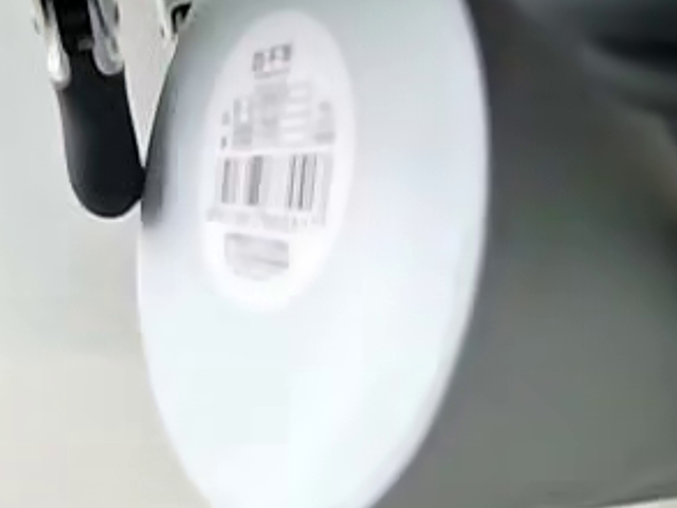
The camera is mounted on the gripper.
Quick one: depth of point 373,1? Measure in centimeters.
roughly 7.9 centimeters
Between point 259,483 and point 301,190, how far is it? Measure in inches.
roughly 1.5 inches
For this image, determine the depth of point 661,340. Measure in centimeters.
roughly 8.1 centimeters
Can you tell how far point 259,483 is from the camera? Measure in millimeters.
roughly 96 millimeters
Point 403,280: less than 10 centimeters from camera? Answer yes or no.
yes
